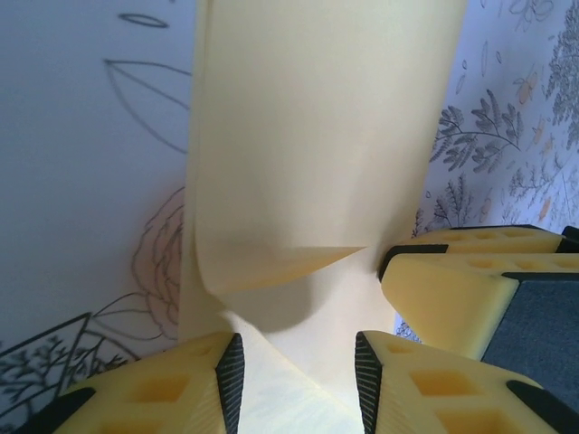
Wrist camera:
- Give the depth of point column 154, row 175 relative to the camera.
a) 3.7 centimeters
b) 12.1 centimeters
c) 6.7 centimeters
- c
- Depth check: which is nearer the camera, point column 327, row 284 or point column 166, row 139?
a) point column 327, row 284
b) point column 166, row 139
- b
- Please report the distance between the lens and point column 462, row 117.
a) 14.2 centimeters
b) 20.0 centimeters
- a
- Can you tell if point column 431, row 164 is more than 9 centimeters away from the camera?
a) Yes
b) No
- a
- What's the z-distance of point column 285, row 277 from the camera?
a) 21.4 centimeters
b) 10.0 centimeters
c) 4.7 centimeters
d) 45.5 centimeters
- b
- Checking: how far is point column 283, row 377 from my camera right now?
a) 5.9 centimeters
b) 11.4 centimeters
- b
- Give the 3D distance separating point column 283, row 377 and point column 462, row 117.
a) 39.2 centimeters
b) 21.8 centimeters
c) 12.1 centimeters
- c
